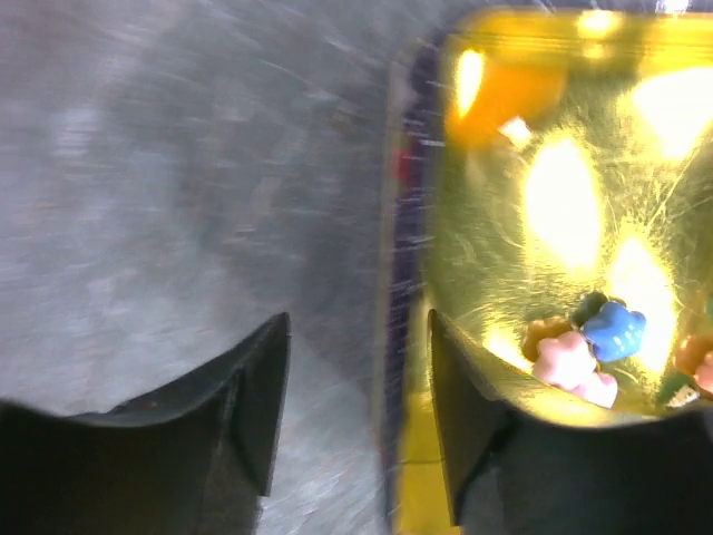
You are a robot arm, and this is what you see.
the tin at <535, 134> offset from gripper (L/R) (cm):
6.2 right
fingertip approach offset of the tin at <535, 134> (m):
0.052
